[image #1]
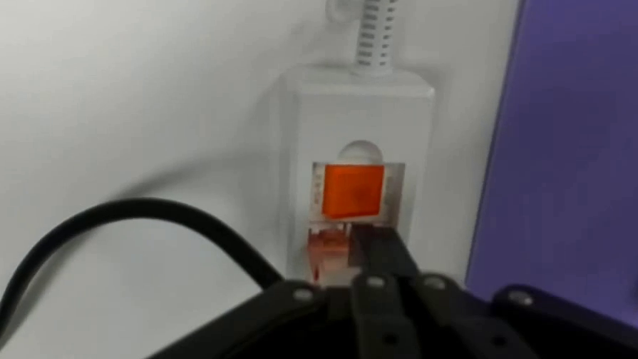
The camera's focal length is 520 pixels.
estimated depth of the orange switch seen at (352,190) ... 18.8cm
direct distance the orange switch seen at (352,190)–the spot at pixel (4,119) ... 14.1cm
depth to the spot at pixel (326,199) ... 18.8cm
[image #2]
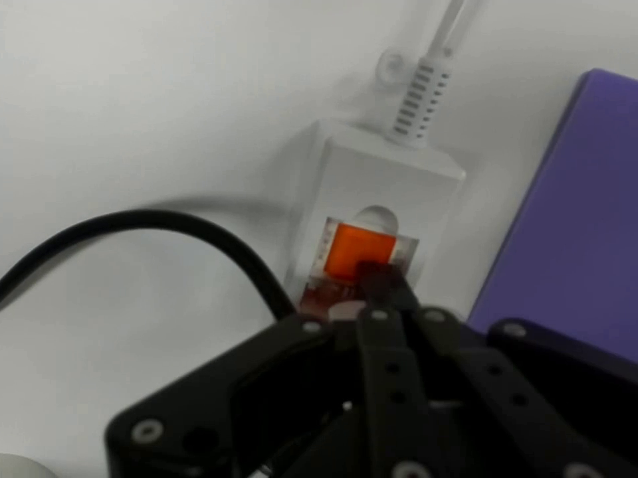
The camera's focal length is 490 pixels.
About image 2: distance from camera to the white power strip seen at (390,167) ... 16.2cm
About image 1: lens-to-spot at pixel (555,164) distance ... 24.4cm
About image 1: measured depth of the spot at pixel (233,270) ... 24.1cm
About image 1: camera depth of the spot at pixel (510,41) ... 22.2cm
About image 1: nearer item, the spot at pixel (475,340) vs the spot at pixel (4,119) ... the spot at pixel (475,340)
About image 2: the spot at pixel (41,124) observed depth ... 18.5cm
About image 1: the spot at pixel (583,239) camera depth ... 26.1cm
